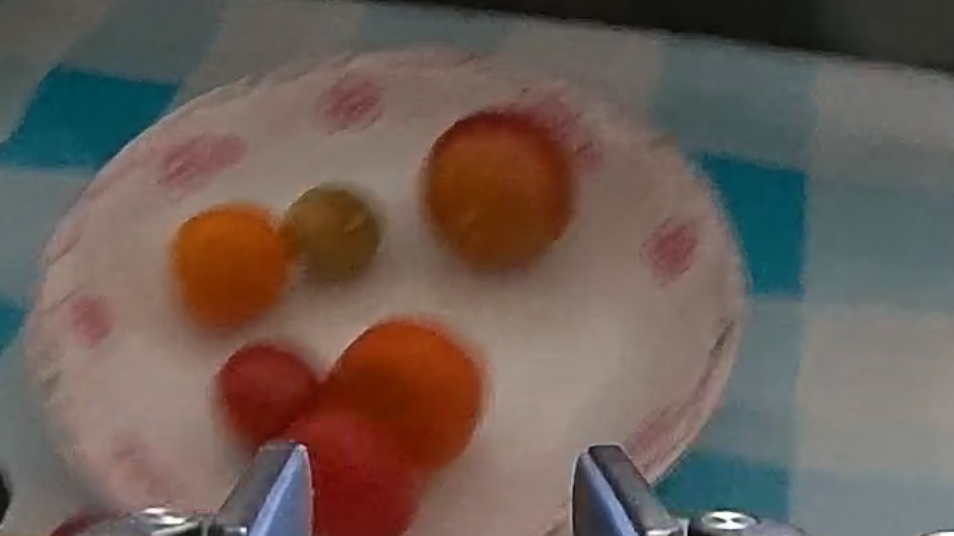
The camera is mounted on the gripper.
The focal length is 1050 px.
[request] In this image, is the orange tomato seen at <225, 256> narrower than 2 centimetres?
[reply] No
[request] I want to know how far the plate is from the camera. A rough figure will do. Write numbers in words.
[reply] Twenty-seven centimetres
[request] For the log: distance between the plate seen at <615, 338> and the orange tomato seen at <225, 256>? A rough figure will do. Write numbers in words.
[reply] Ten centimetres
